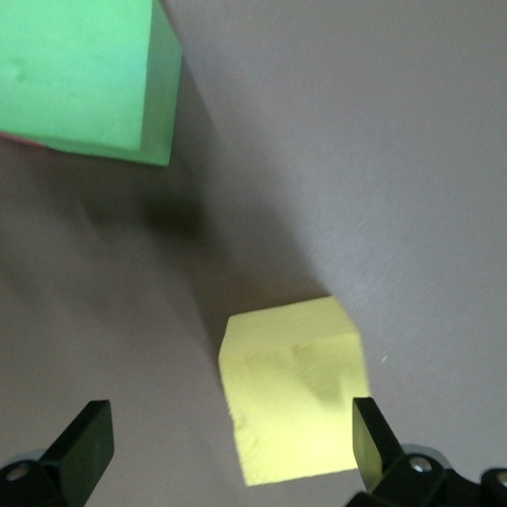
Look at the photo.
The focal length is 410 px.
Straight-line distance from the fingertips of the gripper to the green cube located at (x=78, y=74): greater than 8 centimetres?
Yep
gripper close to the yellow block located at (x=289, y=386): should it move right or left to back off?
left
Please state whether the yellow block located at (x=289, y=386) is down or up from the green cube located at (x=78, y=74) in the image frame.
down
